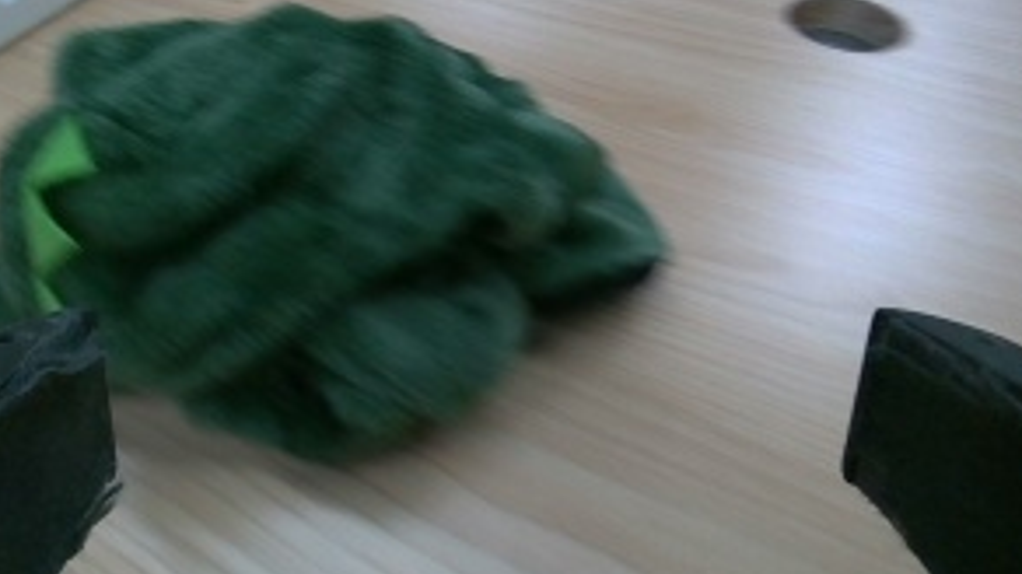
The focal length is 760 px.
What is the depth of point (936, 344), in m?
0.077
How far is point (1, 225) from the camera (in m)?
0.176
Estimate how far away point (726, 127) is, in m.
0.279
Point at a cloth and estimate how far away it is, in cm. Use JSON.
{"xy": [323, 222], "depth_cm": 16.8}
